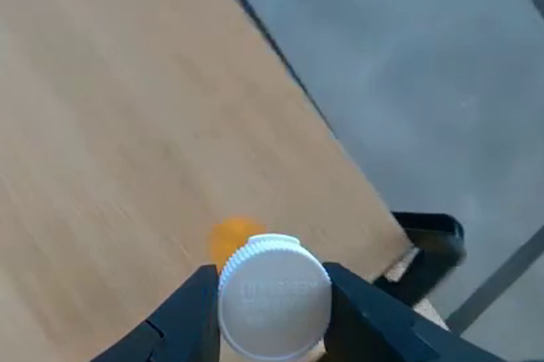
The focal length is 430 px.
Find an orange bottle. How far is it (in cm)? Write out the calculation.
Pixel: (272, 295)
Opposite edges: (218, 289), (331, 289)
Apparent span = 331 - 218 = 113 px
Actual span ≈ 2.4 cm
Depth = focal length · actual span / apparent span = 430 · 2.4 / 113 = 9.1 cm
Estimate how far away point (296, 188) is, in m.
0.18
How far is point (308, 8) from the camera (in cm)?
112.0
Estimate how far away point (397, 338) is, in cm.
6.7
